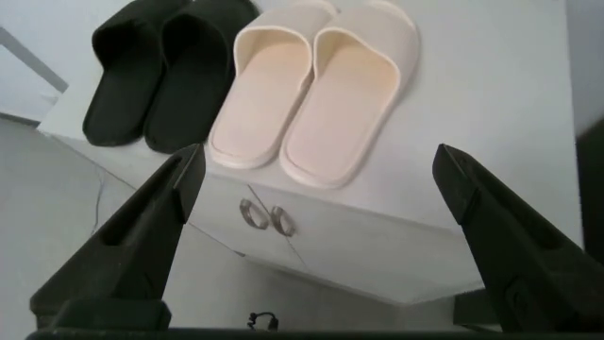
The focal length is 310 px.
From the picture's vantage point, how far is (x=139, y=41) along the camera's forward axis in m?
0.46

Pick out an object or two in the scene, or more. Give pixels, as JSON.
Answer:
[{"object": "cream slippers", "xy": [311, 94]}, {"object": "door", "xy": [396, 255]}, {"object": "black slippers", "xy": [156, 80]}, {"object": "handles", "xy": [276, 221]}]

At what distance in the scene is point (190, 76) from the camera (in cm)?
41.8

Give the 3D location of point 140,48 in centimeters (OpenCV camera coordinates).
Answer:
(-23.8, -17.9, 45.4)

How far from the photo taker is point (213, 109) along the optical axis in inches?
15.52

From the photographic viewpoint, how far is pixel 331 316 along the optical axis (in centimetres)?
87.3

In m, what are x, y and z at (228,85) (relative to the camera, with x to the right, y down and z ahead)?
(-0.095, -0.110, 0.406)

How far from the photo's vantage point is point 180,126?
39.1cm

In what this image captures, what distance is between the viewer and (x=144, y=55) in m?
0.45

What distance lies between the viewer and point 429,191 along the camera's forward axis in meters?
0.29

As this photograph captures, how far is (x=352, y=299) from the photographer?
0.88 meters
